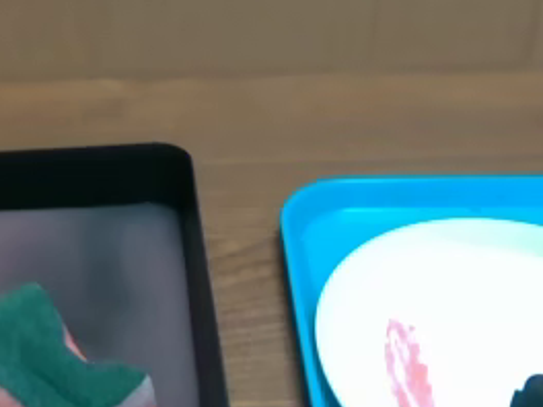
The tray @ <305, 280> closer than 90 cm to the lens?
Yes

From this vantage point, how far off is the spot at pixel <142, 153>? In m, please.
Roughly 0.399 m

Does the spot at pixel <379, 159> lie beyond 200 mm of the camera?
Yes

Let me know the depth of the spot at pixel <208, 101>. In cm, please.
Roughly 56.2 cm

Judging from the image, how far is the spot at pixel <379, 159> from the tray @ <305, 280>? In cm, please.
Roughly 15.0 cm

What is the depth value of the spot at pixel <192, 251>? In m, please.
Roughly 0.370 m

